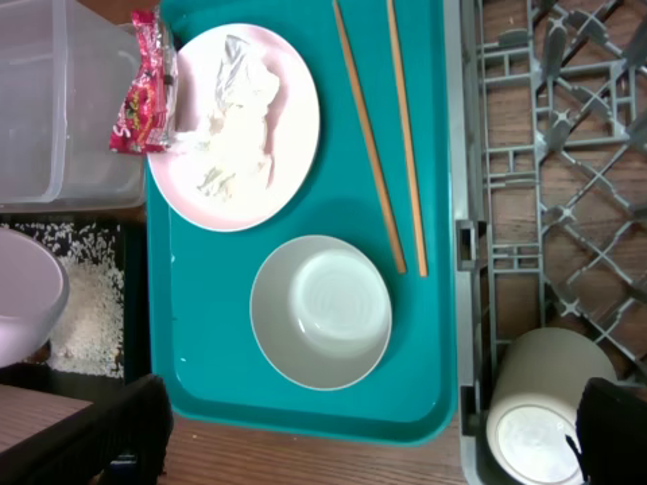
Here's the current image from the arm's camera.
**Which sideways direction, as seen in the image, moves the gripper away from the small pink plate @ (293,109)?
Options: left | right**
right

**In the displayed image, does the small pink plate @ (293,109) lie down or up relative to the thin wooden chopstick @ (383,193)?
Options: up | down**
up

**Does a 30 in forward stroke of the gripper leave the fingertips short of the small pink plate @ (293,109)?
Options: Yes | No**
No

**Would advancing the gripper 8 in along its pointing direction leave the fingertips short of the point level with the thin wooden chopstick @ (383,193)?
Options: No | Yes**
Yes

